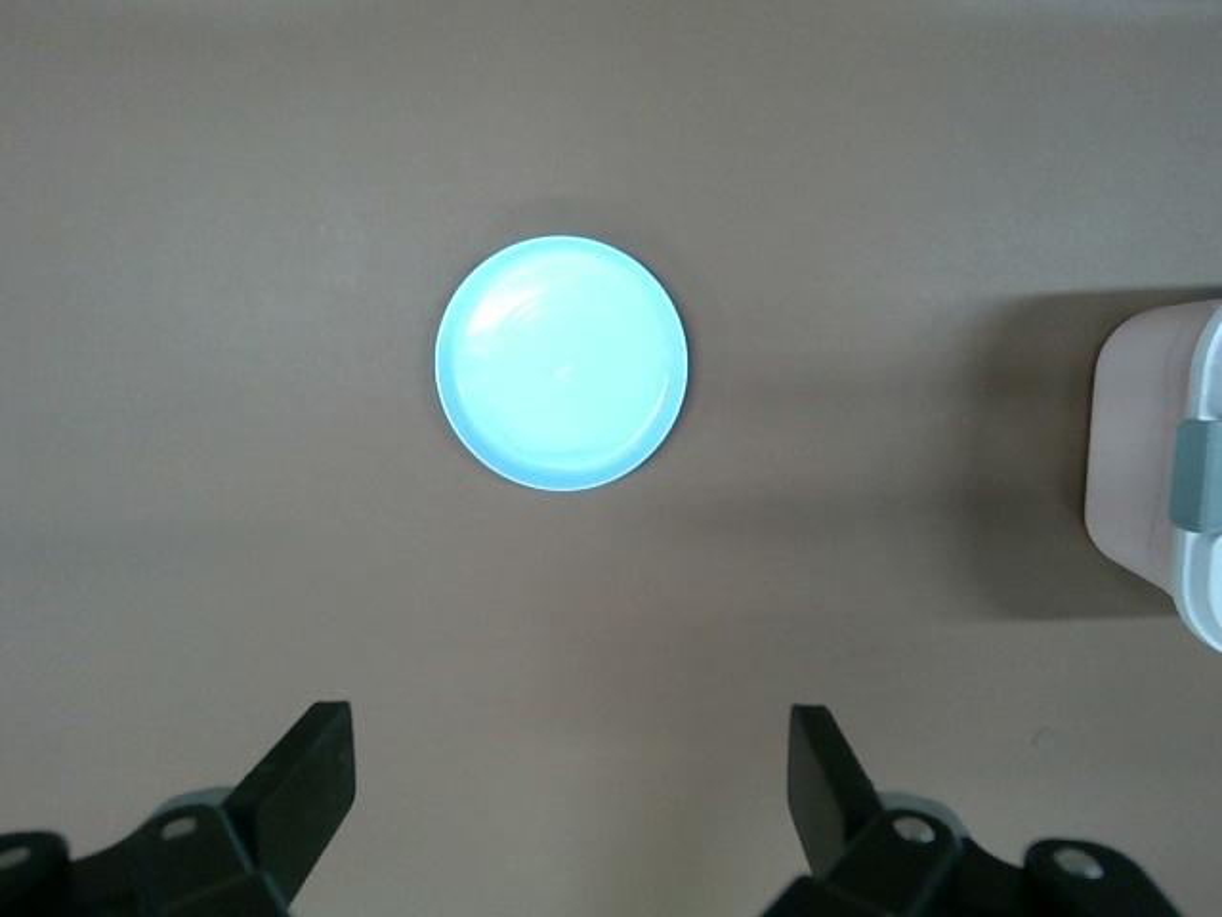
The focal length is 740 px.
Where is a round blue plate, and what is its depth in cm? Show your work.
Pixel: (562, 344)
Endpoints: (561, 237), (561, 490)
Apparent size = 490 - 237 = 253 px
Physical size ≈ 18.5 cm
Depth = focal length · physical size / apparent size = 740 · 18.5 / 253 = 54.1 cm
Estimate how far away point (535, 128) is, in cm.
53.3
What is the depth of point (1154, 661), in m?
0.596
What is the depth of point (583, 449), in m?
0.565
